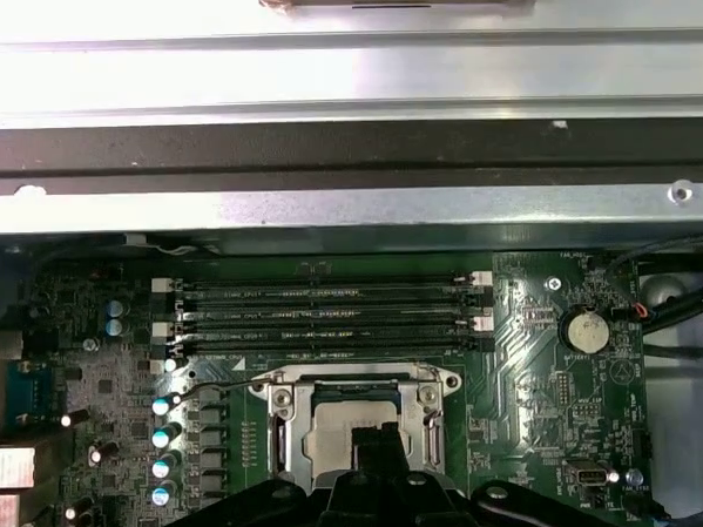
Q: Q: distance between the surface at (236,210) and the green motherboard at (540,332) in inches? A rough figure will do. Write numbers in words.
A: eight inches
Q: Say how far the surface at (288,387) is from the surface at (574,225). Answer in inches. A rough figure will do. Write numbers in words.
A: seven inches
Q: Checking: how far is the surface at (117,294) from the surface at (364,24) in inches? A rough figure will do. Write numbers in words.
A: eight inches
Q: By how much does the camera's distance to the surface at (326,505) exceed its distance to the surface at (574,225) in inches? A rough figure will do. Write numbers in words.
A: one inch
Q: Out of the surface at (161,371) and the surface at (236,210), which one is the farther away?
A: the surface at (161,371)
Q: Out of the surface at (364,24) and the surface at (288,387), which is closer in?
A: the surface at (288,387)
